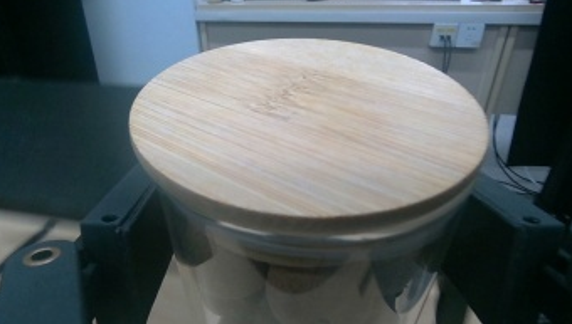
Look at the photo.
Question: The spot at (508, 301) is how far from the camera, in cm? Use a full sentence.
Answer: In this image, the depth of the spot at (508, 301) is roughly 7.6 cm.

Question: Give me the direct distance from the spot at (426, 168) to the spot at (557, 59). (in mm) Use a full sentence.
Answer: The distance separating the spot at (426, 168) and the spot at (557, 59) is roughly 1407 mm.

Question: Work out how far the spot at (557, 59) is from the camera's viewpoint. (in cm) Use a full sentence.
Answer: The distance between the lens and the spot at (557, 59) is 116.4 cm.

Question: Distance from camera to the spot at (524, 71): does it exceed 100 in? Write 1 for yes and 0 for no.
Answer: 0

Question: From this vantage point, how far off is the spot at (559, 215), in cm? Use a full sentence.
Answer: Looking through the camera, the spot at (559, 215) is about 129.6 cm away.

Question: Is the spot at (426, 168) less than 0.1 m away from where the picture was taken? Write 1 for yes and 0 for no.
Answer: 1

